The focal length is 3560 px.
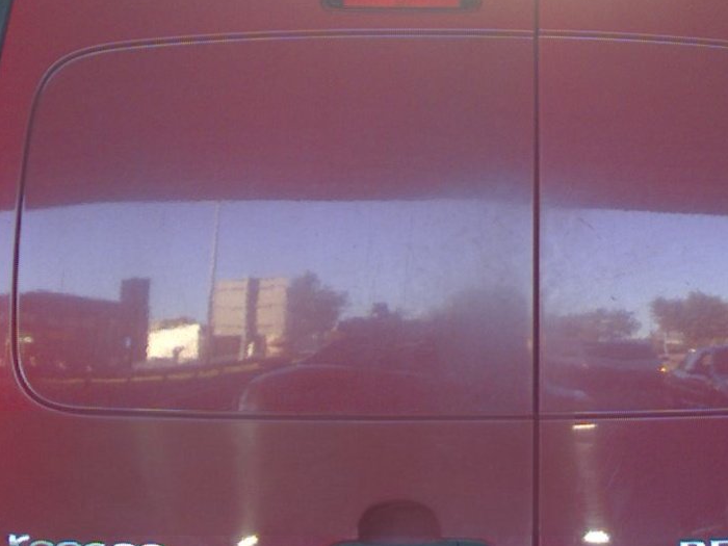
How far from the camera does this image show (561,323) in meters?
5.09

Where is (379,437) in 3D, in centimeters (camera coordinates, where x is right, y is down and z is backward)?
(2, 23, -510)

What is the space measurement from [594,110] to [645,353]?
355mm

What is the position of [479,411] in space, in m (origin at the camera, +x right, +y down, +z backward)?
(0.16, 0.20, -5.07)

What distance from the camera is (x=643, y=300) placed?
506 centimetres

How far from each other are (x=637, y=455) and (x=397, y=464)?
0.34 metres

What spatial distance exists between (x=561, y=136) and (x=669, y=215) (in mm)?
199

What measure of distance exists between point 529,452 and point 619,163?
0.43m

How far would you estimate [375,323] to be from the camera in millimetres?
5084

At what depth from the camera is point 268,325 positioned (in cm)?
509

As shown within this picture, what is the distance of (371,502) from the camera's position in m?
5.09

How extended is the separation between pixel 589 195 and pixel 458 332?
269 millimetres

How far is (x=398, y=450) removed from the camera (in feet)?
16.7

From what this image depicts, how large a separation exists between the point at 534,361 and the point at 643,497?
9.8 inches

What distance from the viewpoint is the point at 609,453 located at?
506cm

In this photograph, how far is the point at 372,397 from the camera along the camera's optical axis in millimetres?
5085

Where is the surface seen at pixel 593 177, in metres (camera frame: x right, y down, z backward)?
(0.33, -0.14, -5.08)

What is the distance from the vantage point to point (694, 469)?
5.09 m
